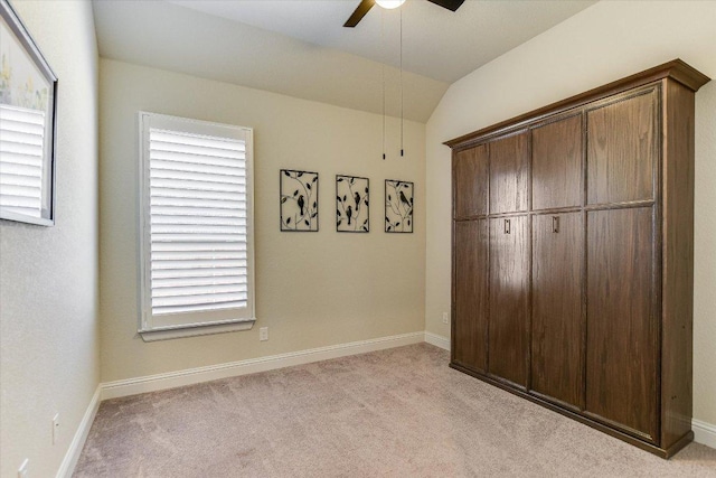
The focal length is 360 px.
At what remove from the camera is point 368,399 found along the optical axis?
9.45ft

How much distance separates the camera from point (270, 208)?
3570 millimetres

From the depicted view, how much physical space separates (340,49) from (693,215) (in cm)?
305

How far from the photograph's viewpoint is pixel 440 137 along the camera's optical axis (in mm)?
4324

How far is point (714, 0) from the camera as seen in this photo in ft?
7.16

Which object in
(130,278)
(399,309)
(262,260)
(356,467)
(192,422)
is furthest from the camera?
(399,309)

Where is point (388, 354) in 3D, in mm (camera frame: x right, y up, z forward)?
(348, -1302, 4031)

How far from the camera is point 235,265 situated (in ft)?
11.0

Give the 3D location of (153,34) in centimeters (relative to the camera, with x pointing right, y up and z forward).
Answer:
(-161, 162, 282)

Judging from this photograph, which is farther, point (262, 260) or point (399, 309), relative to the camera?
point (399, 309)

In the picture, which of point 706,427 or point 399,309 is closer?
point 706,427

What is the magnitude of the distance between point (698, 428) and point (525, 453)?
1.15 metres

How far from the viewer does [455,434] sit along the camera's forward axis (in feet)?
7.66

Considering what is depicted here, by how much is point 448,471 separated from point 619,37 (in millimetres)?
3182

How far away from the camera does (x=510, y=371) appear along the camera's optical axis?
2.98 meters

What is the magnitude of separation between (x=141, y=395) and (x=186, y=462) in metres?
1.19

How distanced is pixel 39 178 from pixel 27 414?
0.92 metres

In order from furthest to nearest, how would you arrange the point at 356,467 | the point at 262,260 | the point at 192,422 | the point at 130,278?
the point at 262,260, the point at 130,278, the point at 192,422, the point at 356,467

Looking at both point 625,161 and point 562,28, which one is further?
point 562,28

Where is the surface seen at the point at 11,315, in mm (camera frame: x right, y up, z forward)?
(-1216, -267, 1254)

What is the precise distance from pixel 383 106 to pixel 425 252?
184 cm

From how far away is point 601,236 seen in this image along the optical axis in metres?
2.40

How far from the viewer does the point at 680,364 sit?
7.20 feet
